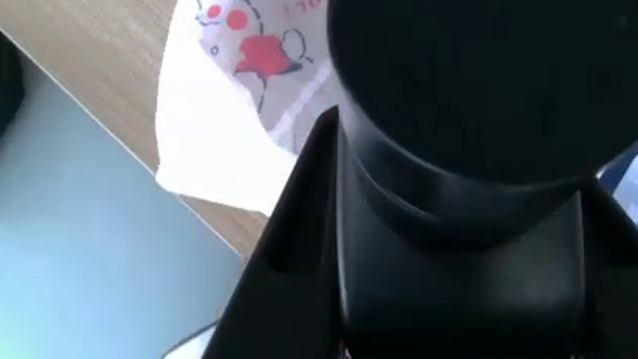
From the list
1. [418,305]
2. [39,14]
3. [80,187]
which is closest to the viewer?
[418,305]

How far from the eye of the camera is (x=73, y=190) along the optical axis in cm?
135.0

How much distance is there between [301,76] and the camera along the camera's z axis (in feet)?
1.35

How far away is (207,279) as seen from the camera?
121.1 centimetres

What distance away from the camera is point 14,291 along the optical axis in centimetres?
137.3

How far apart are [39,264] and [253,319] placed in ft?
4.79

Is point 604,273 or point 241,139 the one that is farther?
point 241,139

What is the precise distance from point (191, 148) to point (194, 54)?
0.07m

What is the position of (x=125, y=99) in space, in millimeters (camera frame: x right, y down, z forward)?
(-168, -72, 466)

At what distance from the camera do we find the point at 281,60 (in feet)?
1.38

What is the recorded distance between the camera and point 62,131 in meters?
1.38

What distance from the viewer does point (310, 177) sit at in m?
0.10

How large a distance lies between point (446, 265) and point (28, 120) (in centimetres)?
156.2

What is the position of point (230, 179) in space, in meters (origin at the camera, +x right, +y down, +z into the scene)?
(-0.052, 0.000, 0.312)

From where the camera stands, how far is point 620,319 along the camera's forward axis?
71 mm

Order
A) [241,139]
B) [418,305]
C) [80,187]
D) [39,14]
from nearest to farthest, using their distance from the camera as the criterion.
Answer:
[418,305]
[241,139]
[39,14]
[80,187]

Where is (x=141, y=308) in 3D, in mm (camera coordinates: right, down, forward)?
(-406, 299, 1254)

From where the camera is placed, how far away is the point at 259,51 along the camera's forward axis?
426 millimetres

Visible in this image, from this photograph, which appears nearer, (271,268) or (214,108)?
(271,268)

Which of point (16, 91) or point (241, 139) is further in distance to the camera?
point (16, 91)

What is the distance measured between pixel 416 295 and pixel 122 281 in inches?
51.68

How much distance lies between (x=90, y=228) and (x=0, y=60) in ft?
1.49

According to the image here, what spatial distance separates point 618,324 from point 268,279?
54mm
